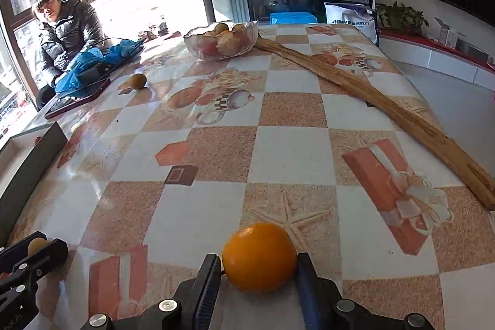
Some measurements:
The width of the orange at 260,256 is 3.3 cm.
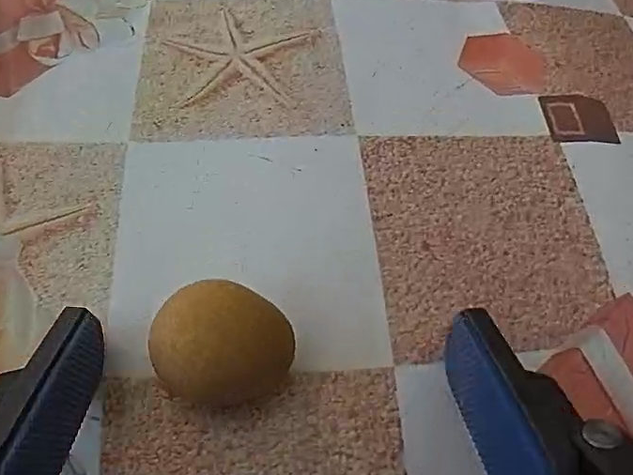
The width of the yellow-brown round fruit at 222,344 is 2.8 cm.
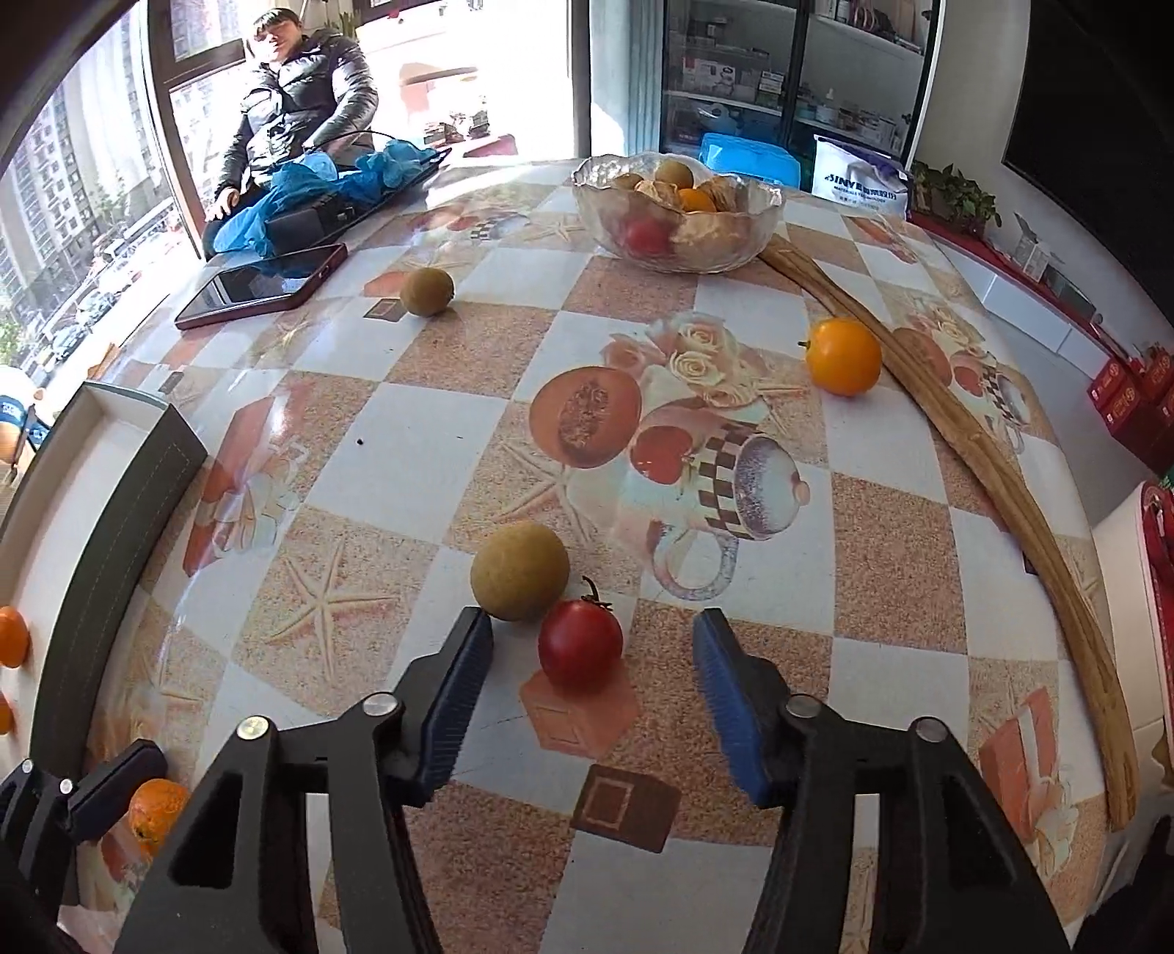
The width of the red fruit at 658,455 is 1.9 cm.
